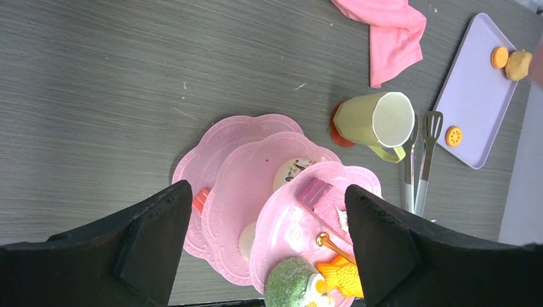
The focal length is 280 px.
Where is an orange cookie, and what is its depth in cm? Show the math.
Pixel: (500, 54)
Edges: (500, 47), (500, 68)
Apparent size = 68 - 47 = 21 px
Real size ~ 4.8 cm
Depth = focal length * real size / apparent size = 280 * 4.8 / 21 = 64.0 cm
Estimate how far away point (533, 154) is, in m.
0.71
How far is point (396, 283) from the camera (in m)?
0.09
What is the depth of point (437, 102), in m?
0.59
